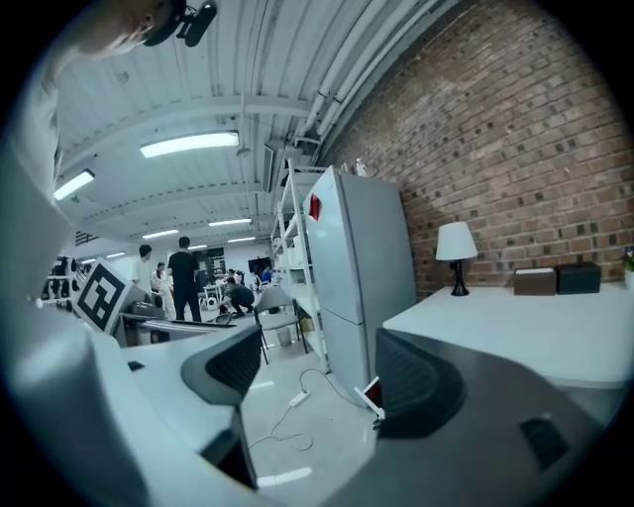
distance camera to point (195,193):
2.35 m
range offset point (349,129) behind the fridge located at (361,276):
0.68 m
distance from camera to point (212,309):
3.37 m
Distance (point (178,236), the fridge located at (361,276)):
5.36 m
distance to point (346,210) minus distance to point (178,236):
-2.85 m
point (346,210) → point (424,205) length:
0.59 m
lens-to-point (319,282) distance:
1.06 m
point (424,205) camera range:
0.85 m
